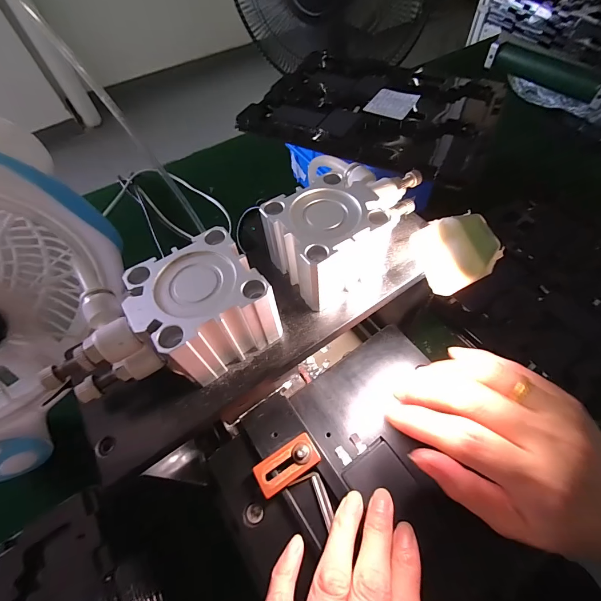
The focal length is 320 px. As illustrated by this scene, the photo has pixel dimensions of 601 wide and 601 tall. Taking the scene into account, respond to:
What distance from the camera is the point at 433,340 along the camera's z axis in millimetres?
356

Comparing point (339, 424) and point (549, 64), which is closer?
point (339, 424)

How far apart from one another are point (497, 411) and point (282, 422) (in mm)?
132

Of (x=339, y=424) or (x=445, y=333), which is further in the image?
(x=445, y=333)

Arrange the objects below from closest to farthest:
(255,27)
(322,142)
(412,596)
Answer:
(412,596)
(322,142)
(255,27)

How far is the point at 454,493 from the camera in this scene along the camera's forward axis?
0.17 meters

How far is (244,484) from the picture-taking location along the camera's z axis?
0.21 meters

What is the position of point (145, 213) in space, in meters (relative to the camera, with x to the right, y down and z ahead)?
(-0.224, -0.128, 0.481)

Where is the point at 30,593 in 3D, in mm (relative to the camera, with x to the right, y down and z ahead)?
(-186, 203, 236)

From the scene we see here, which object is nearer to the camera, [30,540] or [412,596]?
[412,596]

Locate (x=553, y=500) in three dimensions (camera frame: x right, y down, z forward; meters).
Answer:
(0.110, 0.086, 0.134)

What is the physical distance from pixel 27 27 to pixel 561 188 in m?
2.60

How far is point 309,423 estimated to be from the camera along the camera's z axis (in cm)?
22.6

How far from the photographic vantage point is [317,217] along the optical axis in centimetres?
14.6

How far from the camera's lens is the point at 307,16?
0.65m

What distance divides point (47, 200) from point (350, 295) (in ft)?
0.82

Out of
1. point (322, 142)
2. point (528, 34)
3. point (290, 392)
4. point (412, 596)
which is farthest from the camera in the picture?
point (528, 34)

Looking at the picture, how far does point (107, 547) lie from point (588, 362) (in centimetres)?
45.8

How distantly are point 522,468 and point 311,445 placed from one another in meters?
0.12

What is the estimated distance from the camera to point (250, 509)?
205 mm

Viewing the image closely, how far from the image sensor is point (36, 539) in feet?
0.80

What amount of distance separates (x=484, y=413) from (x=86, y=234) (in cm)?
32.5

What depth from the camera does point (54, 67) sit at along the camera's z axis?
1.94 m
